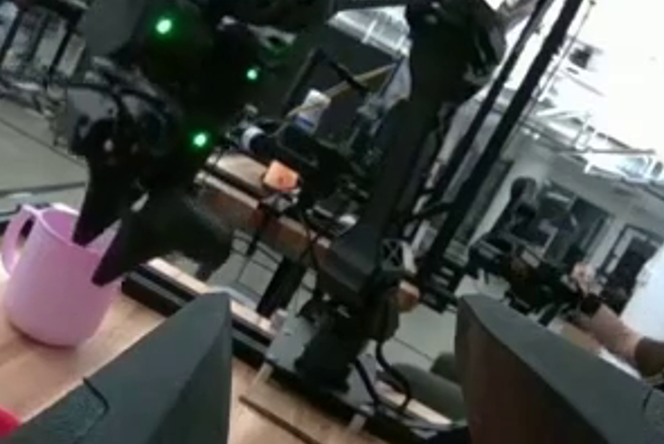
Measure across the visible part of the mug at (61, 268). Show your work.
Physical span: about 12.0 cm
Endpoints: (61, 208), (61, 345)
Span in the image = 345 - 208 = 137 px
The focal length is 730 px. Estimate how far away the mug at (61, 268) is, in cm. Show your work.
Depth = focal length * physical span / span in the image = 730 * 12.0 / 137 = 63.9 cm
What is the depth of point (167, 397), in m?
0.073
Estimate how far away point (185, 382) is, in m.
0.077
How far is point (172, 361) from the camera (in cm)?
8.2
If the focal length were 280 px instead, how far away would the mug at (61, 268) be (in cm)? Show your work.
Depth = focal length * physical span / span in the image = 280 * 12.0 / 137 = 24.5 cm
